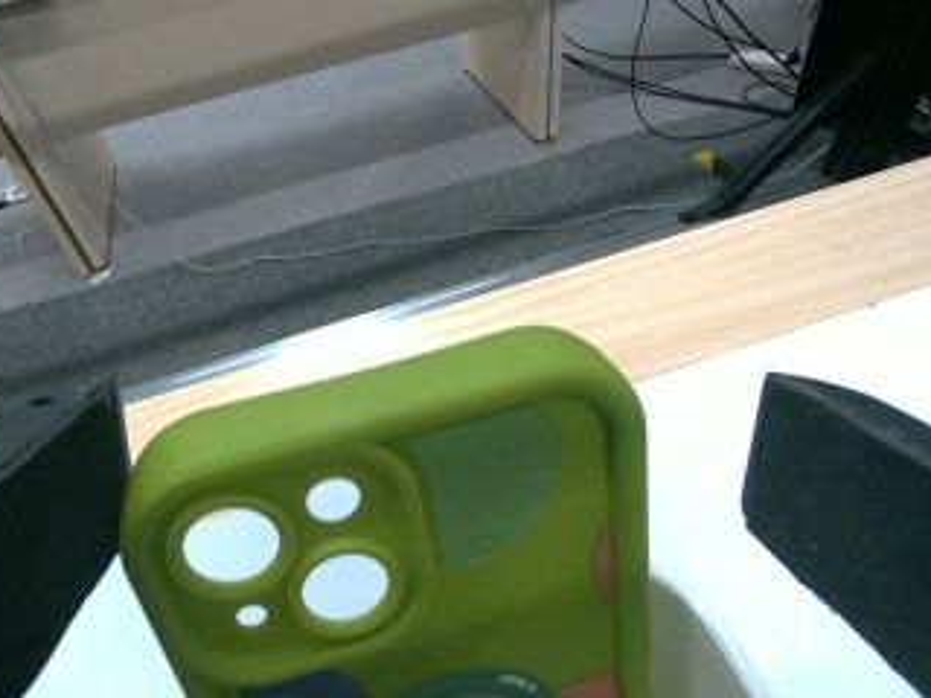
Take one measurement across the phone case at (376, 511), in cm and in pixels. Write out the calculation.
Physical span ≈ 6.9 cm
Edges: (123, 511), (644, 511)
Span in pixels = 644 − 123 = 521 px
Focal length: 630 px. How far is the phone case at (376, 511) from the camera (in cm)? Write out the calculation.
Distance from the camera = focal length × physical span / span in pixels = 630 × 6.9 / 521 = 8.3 cm
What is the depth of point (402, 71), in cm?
217.4
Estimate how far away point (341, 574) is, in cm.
8.1
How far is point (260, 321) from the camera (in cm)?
136.1
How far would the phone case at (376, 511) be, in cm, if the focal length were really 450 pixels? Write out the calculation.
Distance from the camera = focal length × physical span / span in pixels = 450 × 6.9 / 521 = 6.0 cm
